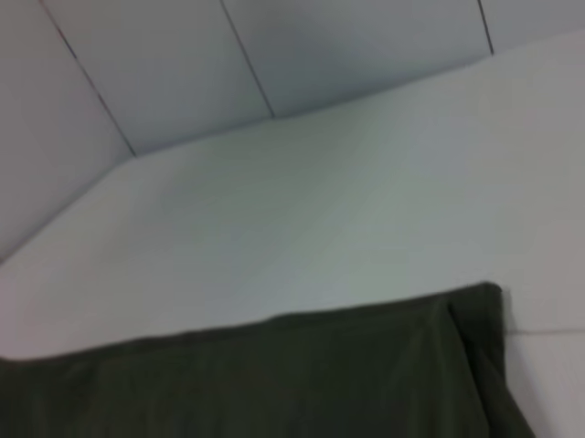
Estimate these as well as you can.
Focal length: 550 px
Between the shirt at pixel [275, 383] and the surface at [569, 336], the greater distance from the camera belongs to the shirt at pixel [275, 383].
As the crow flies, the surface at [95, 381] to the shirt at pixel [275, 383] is 20.2cm.
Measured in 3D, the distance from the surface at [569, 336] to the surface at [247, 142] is 70.9cm.
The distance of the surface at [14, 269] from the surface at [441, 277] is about 73.3cm.
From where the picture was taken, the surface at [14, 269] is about 90.0cm away.
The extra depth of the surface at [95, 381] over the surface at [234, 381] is 8.3cm.
